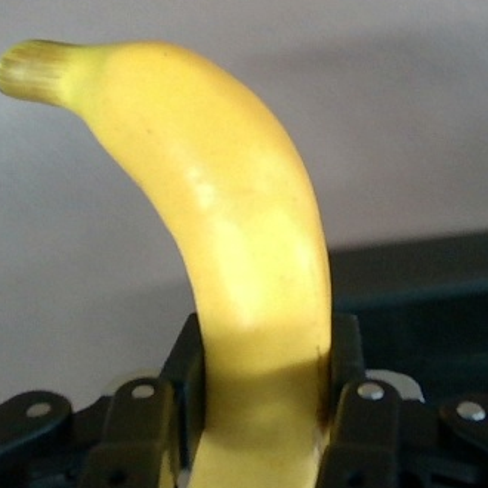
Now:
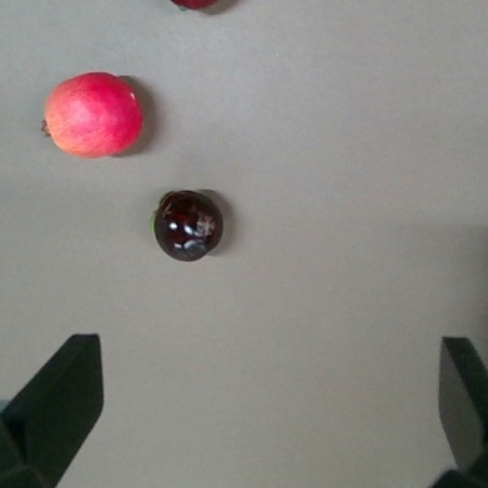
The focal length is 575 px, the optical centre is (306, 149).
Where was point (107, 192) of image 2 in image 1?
out of view
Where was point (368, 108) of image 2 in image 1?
out of view
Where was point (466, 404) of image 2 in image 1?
on the gripper
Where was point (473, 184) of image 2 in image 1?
[68, 242]
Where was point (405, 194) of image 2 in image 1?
out of view
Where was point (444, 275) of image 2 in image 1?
[77, 375]
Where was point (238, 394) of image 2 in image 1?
out of view
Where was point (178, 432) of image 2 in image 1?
out of view
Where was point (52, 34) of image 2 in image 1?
out of view
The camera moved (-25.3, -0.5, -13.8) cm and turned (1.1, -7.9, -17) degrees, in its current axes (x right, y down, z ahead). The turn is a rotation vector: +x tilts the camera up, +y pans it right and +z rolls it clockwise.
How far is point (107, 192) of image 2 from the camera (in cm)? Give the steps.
Match in image 1: out of view, so can't triangulate
Depth ≈ 55.0 cm
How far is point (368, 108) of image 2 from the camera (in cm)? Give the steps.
Match in image 1: out of view, so can't triangulate
Depth ≈ 50.6 cm
